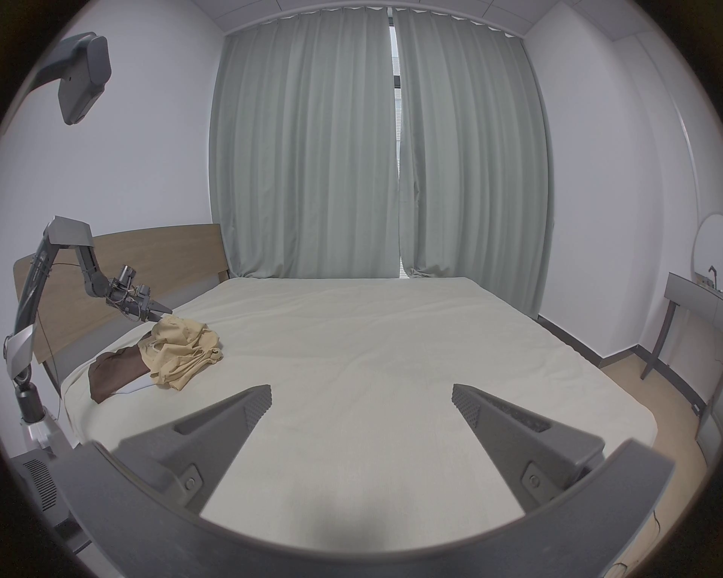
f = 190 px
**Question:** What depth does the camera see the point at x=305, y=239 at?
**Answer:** Maybe 1.417 meters.

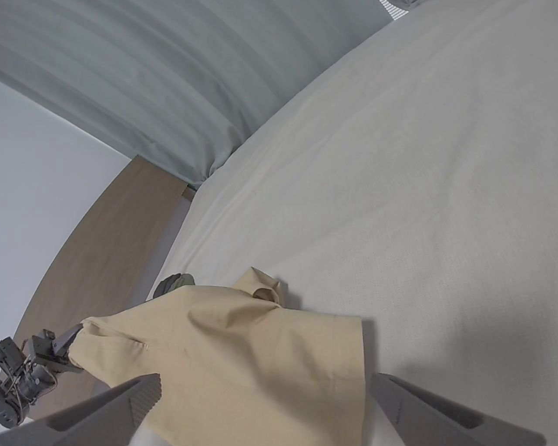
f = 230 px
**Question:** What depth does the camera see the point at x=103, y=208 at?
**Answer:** Maybe 0.993 meters.

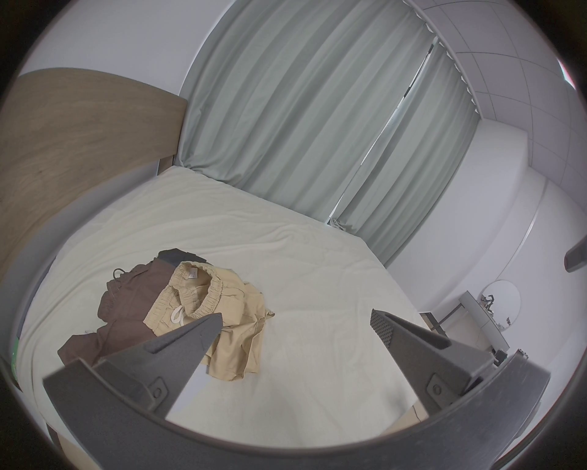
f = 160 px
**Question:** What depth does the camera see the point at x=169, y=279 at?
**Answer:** Maybe 0.319 meters.

